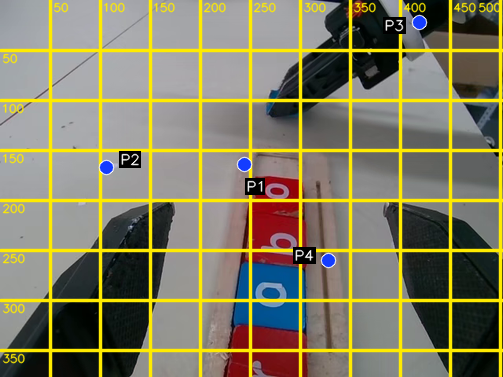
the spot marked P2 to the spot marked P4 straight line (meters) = 0.157
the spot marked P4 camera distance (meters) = 0.161
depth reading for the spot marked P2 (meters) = 0.211
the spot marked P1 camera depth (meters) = 0.213
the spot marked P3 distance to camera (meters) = 0.202
